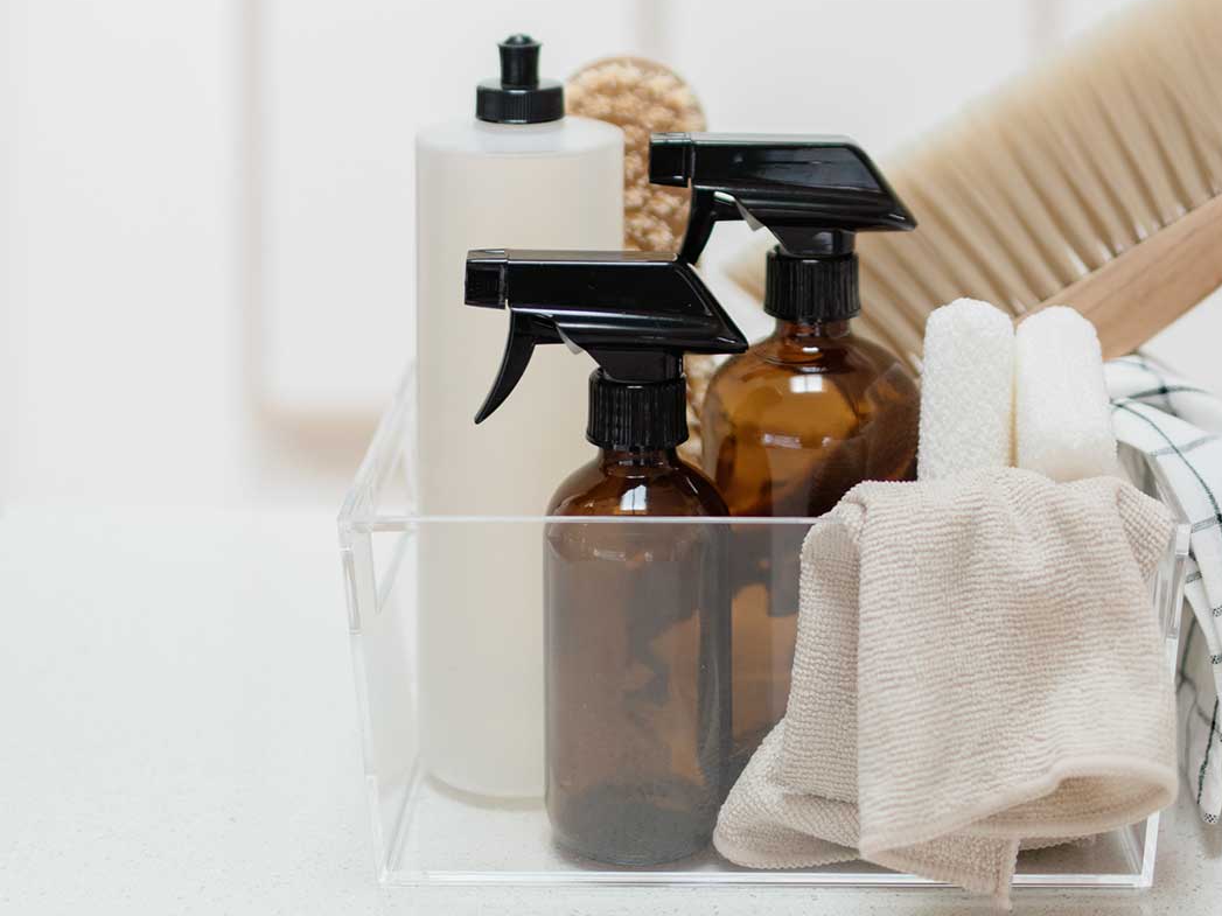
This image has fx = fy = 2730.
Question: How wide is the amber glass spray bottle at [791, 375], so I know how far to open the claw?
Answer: I'd estimate 6.6 cm.

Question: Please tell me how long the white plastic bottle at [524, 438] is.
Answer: around 25.8 cm

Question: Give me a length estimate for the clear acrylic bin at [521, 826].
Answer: It's 27.9 cm long.

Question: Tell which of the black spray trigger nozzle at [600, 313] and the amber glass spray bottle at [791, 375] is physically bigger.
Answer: The amber glass spray bottle is bigger.

